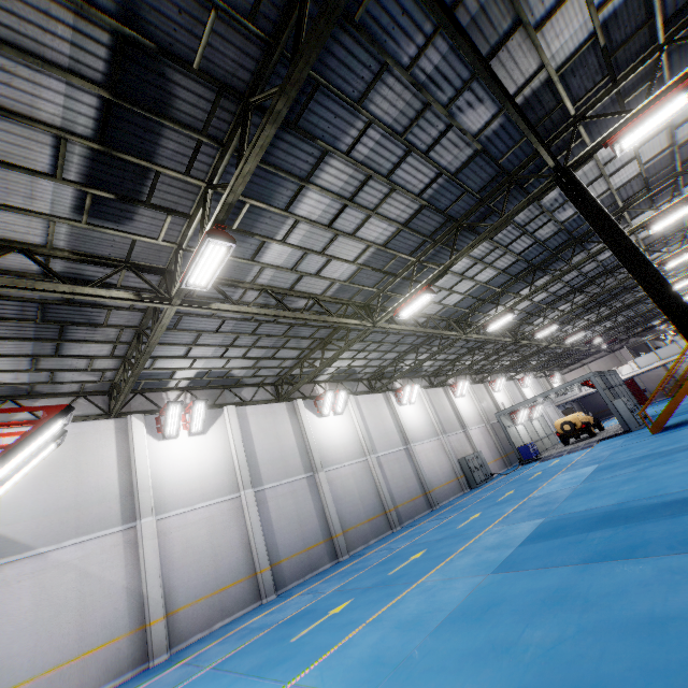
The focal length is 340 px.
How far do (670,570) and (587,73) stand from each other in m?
10.1

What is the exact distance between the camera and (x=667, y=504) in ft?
25.3

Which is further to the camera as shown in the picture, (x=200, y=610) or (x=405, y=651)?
(x=200, y=610)

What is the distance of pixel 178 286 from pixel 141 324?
3.16 metres

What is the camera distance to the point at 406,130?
7.68 m

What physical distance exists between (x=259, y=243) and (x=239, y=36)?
14.9 feet

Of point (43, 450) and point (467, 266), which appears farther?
point (467, 266)

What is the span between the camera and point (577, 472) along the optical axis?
15.8m

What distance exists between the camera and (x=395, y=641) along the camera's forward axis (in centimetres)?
611

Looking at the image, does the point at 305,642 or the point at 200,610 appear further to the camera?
the point at 200,610

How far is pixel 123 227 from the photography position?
7.54 m

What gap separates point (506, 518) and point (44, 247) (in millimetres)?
15326

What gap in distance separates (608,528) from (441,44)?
10.5 metres

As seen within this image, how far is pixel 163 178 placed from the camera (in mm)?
6895

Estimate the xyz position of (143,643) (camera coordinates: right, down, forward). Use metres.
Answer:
(-6.20, 9.25, 10.63)

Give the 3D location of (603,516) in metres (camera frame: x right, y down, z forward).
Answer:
(6.43, 4.28, 8.52)

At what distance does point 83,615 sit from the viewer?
33.3 feet

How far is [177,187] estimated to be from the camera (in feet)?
23.5

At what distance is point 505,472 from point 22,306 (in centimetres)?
3061

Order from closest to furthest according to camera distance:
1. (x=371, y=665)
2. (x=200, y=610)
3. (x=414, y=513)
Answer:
1. (x=371, y=665)
2. (x=200, y=610)
3. (x=414, y=513)

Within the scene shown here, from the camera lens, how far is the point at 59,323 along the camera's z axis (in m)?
9.37

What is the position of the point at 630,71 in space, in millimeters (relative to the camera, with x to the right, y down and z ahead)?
(6864, -6529, 8242)

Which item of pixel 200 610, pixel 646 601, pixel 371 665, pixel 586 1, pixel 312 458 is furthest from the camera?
pixel 312 458
